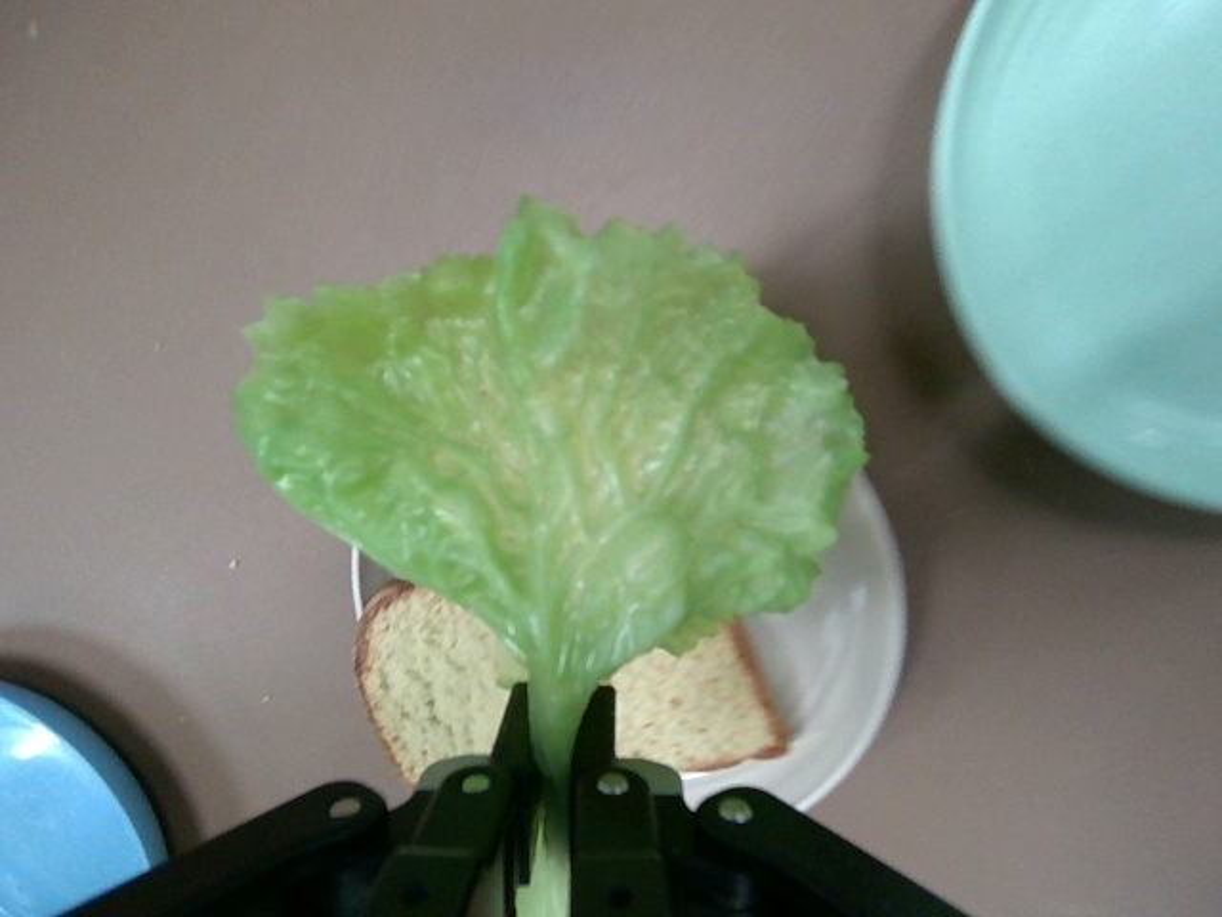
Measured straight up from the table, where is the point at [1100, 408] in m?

Around 0.016 meters.

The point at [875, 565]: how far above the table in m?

Around 0.023 meters.

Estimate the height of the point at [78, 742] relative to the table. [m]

Around 0.016 meters.

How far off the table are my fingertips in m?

Around 0.119 meters.

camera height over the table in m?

Around 0.257 meters.

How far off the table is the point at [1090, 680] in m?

Around 0.000 meters.

